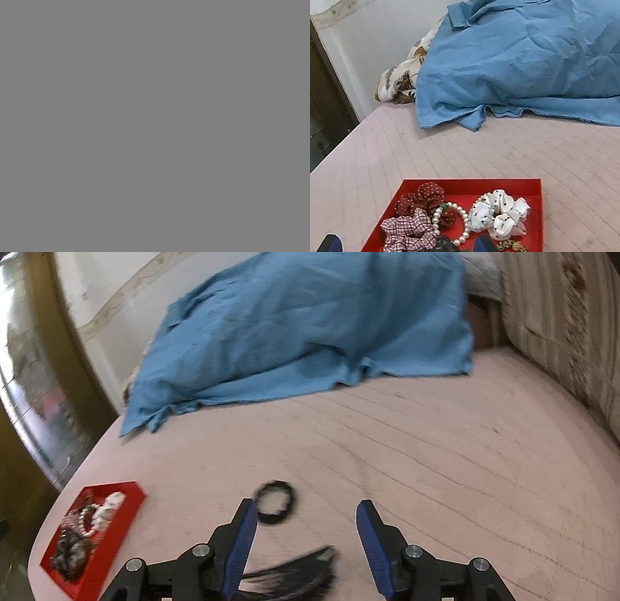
[request] Work out which of the quilted pink mattress @ (x=600, y=158) and the checked scrunchie @ (x=409, y=234) is closer to the camera.
[reply] checked scrunchie
[request] How much more distant than the spot at pixel (x=456, y=167) is the spot at pixel (x=497, y=98)? Measure in cm. Leave out the unit.
[reply] 17.8
[request] I'd like the distance from the camera to the dark red dotted scrunchie @ (x=422, y=200). Measure in cm. Leave out the unit.
[reply] 35.2
[request] What is the depth value of the spot at pixel (x=344, y=158)? Measure in cm. Leave out the unit.
[reply] 62.0
